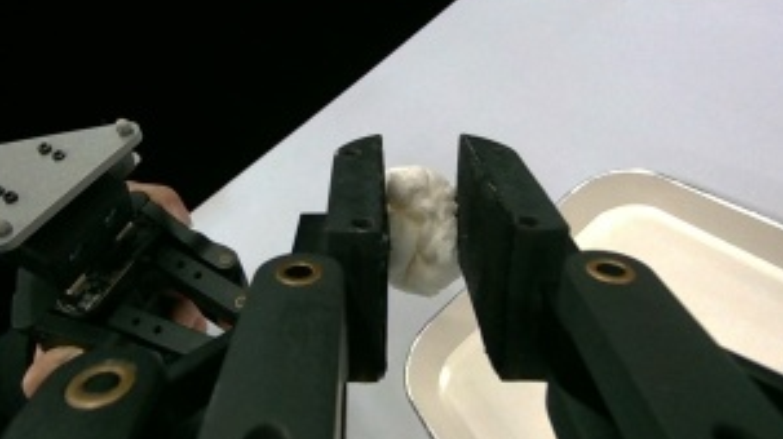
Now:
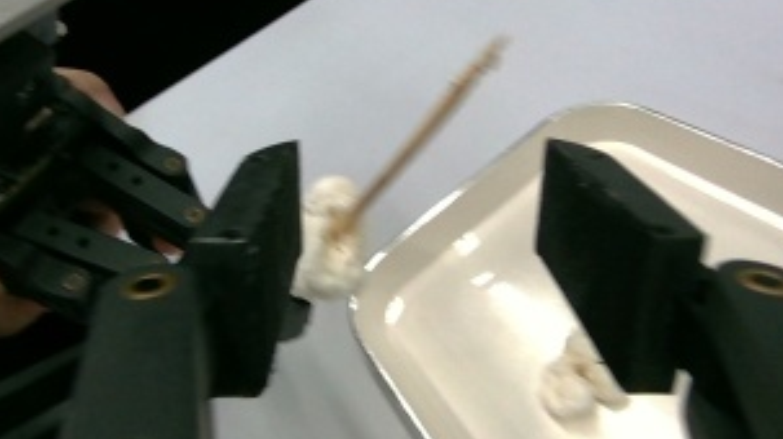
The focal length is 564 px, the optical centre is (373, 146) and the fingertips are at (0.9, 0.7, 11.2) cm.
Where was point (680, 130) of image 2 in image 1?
[693, 194]
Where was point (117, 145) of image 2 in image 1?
[183, 247]
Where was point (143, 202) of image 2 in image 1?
[202, 293]
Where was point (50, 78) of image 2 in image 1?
[128, 202]
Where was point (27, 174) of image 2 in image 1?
[116, 276]
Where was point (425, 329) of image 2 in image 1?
[471, 389]
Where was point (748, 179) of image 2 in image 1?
[765, 242]
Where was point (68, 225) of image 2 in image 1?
[146, 316]
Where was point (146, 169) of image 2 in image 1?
[205, 265]
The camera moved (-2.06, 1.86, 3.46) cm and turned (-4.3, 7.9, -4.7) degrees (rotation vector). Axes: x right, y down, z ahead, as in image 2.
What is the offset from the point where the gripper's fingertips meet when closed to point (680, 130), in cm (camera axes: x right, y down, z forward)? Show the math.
Same point in image 1: (693, 194)
Lens distortion: small
Without the rotation = (693, 194) rotated by (4.3, -7.9, 4.7) degrees = (593, 171)
Disparity in x = 593 - 680 = -87 px
Pixels from centre = 593 - 373 = 220 px
Depth = (focal length × move right - pixels from centre × move ahead) / disparity = (564 × (-2.06) - 220 × 3.46) / (-87) = (-1161.84 - 761.2) / (-87) = -1923.04 / (-87) = 22.1 cm
Right of the camera = (x - centre x) × depth / focal length = (680 - 373) × 22.1 / 564 = 12.0 cm
Down from the camera = (y - centre y) × depth / focal length = (130 - 146) × 22.1 / 564 = -0.6 cm
From the fingertips = (right, down, depth) - fingertips = (12.0, -0.6, 22.1) - (0.9, 0.7, 11.2) = (11.1, -1.3, 10.9) cm
Between the fingers? no
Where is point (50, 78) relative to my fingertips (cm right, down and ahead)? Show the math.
Same point in image 1: (128, 202)
Lens distortion: small
Without the rotation = (128, 202) rotated by (4.3, -7.9, 4.7) degrees = (28, 137)
Disparity in y = 137 - 78 = 59 px
Pixels from centre = 137 - 146 = -9 px
Depth = (focal length × move down - pixels from centre × move ahead) / disparity = (564 × 1.86 - (-9) × 3.46) / 59 = (1049.04 - (-31.14)) / 59 = 1080.18 / 59 = 18.3 cm
Right of the camera = (x - centre x) × depth / focal length = (50 - 373) × 18.3 / 564 = -10.5 cm
Down from the camera = (y - centre y) × depth / focal length = (78 - 146) × 18.3 / 564 = -2.2 cm
From the fingertips = (right, down, depth) - fingertips = (-10.5, -2.2, 18.3) - (0.9, 0.7, 11.2) = (-11.4, -2.9, 7.1) cm
Between the fingers? no
